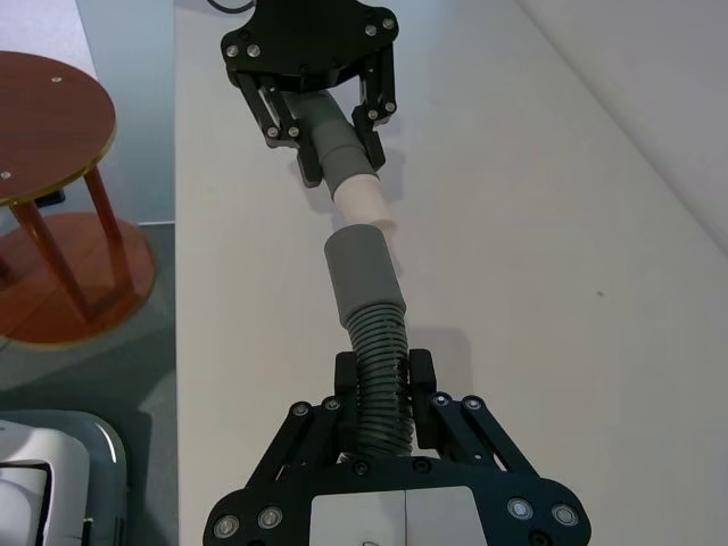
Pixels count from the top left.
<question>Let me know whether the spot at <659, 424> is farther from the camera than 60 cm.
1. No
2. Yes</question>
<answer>1</answer>
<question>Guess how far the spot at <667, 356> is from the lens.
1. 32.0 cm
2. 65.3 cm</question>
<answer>1</answer>
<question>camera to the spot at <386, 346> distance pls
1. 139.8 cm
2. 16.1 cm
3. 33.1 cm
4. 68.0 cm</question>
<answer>2</answer>
